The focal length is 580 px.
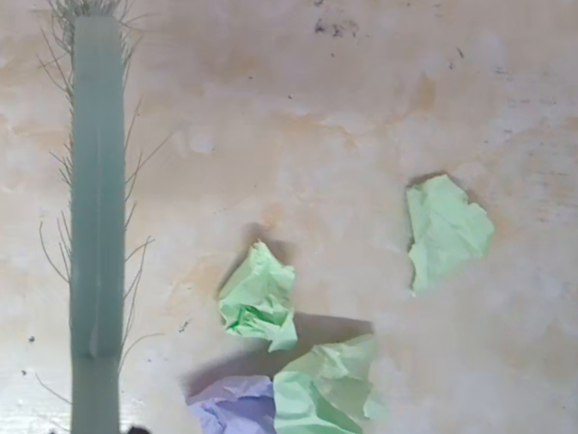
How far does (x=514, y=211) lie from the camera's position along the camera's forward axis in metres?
0.399

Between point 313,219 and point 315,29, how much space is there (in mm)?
100

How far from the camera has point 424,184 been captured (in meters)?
0.368

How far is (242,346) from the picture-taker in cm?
33.2

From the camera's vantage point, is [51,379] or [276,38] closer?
[51,379]

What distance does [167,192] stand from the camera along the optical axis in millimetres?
308

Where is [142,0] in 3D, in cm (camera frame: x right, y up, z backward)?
(-7.6, 10.9, -29.4)

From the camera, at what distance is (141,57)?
0.296 m

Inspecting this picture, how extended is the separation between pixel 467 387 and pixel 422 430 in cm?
3.5

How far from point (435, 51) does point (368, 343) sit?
159 mm

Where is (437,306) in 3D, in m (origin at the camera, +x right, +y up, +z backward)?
(0.076, -0.044, -0.381)

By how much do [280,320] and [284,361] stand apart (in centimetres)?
3.3

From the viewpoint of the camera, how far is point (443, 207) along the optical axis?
0.370 metres

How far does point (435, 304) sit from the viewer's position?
380 mm

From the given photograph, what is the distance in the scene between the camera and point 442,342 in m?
0.383

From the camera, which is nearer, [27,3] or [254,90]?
[27,3]

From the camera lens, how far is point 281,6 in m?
0.329

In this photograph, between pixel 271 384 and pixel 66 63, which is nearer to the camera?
pixel 66 63

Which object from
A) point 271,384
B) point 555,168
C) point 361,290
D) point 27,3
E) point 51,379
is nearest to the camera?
point 27,3

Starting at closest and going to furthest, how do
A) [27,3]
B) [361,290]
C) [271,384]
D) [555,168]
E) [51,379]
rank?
[27,3] → [51,379] → [271,384] → [361,290] → [555,168]

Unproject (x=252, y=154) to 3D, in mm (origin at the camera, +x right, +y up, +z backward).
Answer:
(-22, 33, -327)

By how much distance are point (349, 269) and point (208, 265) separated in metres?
0.082

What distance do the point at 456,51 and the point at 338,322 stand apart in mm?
162
